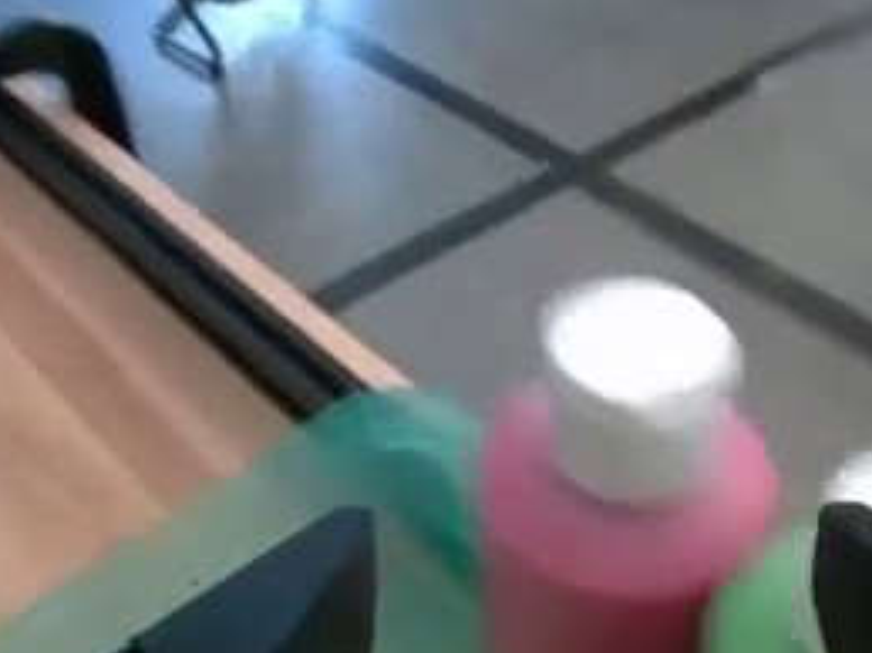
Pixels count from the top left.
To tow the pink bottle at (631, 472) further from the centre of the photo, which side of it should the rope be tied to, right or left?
right

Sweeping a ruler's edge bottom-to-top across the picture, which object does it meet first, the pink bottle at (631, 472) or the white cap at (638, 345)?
the pink bottle

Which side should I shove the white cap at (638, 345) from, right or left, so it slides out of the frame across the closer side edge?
left

